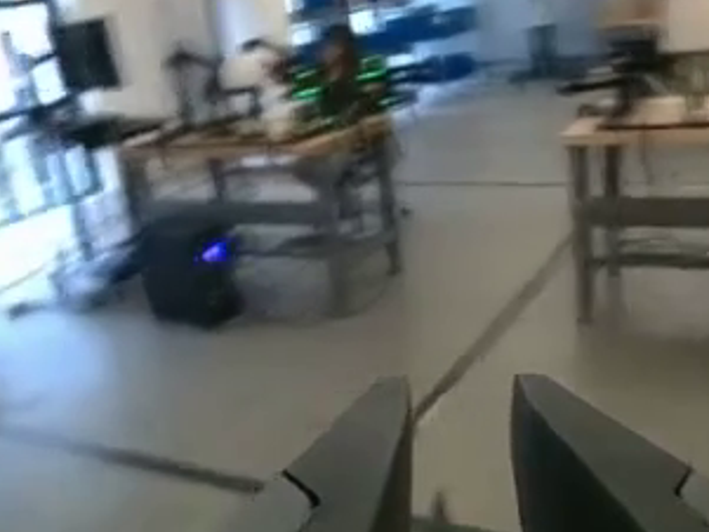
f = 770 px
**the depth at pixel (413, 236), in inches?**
169 inches

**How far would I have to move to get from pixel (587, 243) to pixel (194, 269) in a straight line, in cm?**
171 centimeters

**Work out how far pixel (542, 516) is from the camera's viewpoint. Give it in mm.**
89 millimeters

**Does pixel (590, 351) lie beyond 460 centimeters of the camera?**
no

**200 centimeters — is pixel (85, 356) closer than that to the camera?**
no

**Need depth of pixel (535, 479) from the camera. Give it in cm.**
9 centimeters

